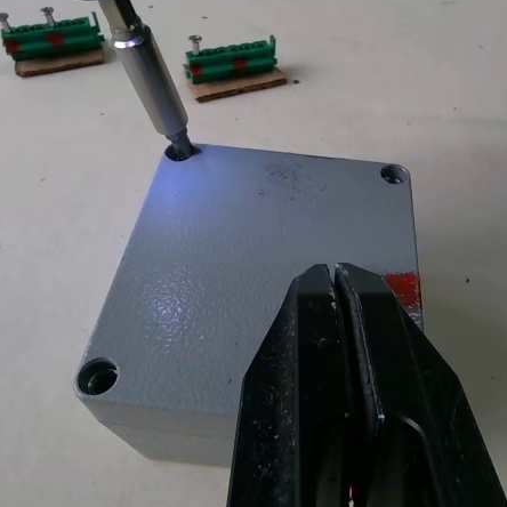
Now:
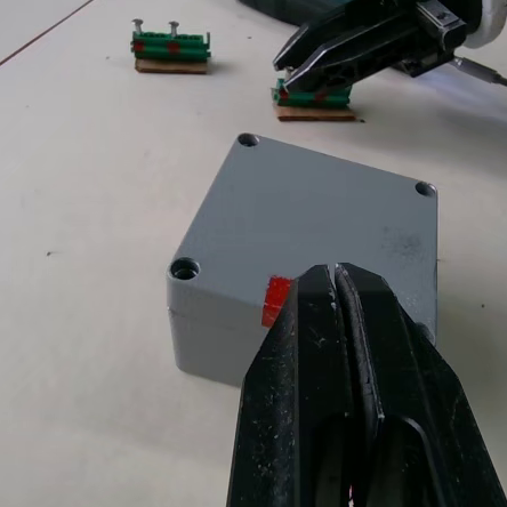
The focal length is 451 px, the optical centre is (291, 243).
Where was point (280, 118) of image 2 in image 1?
[199, 99]
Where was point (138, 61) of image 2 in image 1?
[18, 64]
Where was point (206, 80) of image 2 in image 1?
[104, 70]
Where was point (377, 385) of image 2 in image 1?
on the gripper
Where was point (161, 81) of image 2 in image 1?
[51, 83]
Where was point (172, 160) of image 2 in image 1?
[77, 180]
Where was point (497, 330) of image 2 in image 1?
[491, 308]
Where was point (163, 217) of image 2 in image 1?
[74, 256]
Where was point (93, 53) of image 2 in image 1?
out of view
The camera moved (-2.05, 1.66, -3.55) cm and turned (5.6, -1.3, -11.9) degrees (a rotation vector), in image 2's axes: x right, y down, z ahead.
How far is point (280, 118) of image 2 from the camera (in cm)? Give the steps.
Same point in image 1: (199, 99)
Lens distortion: small
Corrected for the turn = (199, 99) rotated by (-5.6, 1.3, 11.9) degrees = (238, 132)
Disparity in x = 238 - 280 = -42 px
Pixels from centre = 238 - 291 = -53 px
Depth = (focal length * move right - pixels from centre * move ahead) / disparity = (451 * (-2.05) - (-53) * (-3.55)) / (-42) = (-924.55 - 188.15) / (-42) = -1112.7 / (-42) = 26.5 cm
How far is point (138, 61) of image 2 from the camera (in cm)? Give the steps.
Same point in image 1: (18, 64)
Lens distortion: too large to triangulate
Depth: about 27.3 cm
